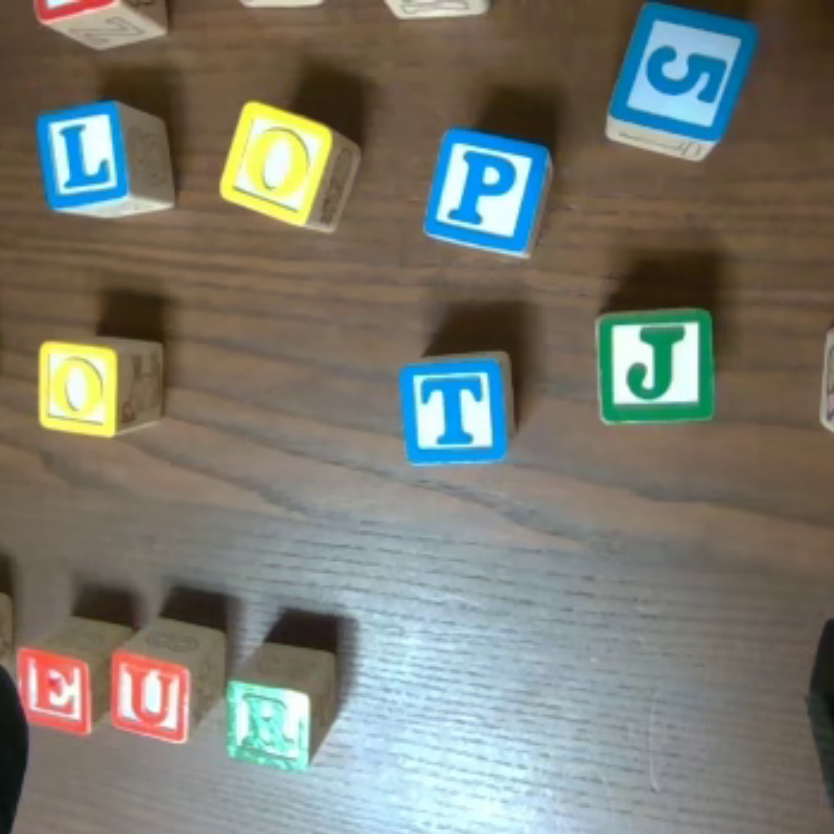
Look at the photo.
**Question:** The yellow block @ (77, 366): which way does the yellow cube @ (290, 168) have to move to get there, right or left?
**Answer:** Left

**Question:** with the gripper stationary, does the red-lettered cube @ (60, 665) need to move left to line up with it? Reply YES or NO.
**Answer:** NO

**Question:** Would the fingertips stop short of the red-lettered cube @ (60, 665) with the gripper advancing 300 mm? Reply YES or NO.
**Answer:** NO

**Question:** On the screen, to get to the red-lettered cube @ (60, 665), which vertical direction does the yellow cube @ (290, 168) need to take?
**Answer:** Down

